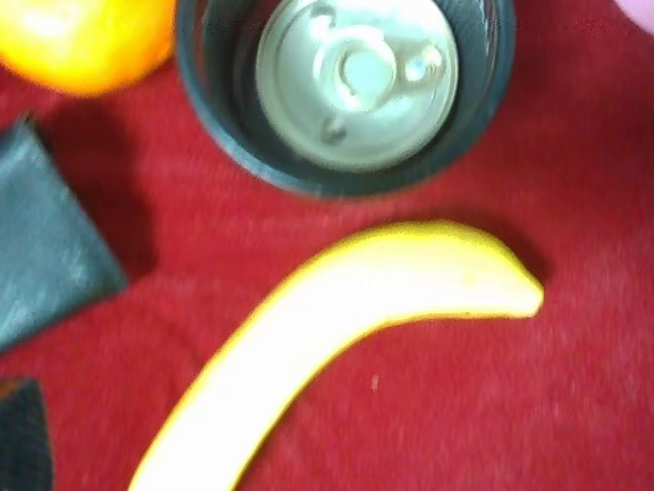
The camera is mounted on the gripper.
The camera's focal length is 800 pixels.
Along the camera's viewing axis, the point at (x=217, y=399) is 281 mm out.
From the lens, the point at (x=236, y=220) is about 306 mm away.
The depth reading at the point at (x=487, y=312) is 307 mm.
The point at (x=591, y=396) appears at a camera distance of 308 mm.
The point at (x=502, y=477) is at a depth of 310 mm.
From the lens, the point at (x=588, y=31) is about 300 mm away.
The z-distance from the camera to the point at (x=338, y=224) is 306 mm.
